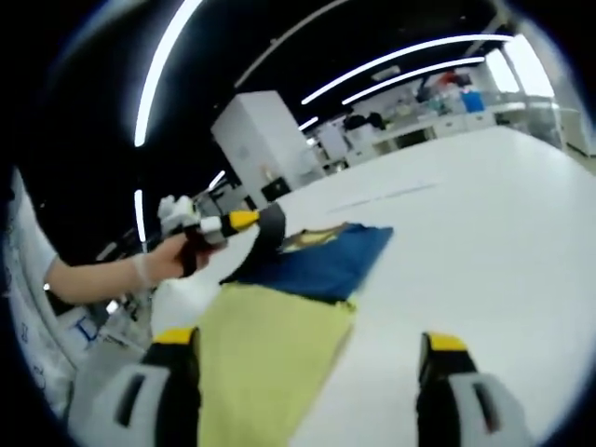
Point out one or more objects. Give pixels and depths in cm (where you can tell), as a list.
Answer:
- black sleeve (266, 247)
- white table (484, 234)
- white pillar (256, 140): 265.4 cm

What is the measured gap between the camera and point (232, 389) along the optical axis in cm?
16.0

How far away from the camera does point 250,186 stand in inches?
127.49

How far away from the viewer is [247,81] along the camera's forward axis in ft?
7.467

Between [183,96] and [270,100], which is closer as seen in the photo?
[183,96]

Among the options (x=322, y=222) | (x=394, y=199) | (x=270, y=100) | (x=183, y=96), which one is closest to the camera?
(x=394, y=199)

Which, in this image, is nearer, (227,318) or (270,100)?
(227,318)

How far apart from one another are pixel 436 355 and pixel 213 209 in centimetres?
636.1

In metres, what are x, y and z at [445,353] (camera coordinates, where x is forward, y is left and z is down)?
(0.064, -0.066, 0.053)

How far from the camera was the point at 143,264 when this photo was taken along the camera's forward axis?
0.237 metres

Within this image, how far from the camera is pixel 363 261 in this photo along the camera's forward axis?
0.250 m

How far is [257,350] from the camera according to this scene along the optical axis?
0.205 metres

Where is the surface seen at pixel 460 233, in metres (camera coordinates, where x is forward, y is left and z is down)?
(0.189, -0.192, -0.010)

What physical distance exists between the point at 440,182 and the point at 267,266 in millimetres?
407

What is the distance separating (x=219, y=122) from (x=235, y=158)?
77.9 cm

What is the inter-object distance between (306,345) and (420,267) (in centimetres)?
14.8

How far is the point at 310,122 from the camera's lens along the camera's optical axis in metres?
5.184

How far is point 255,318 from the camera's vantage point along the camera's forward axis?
26.5cm
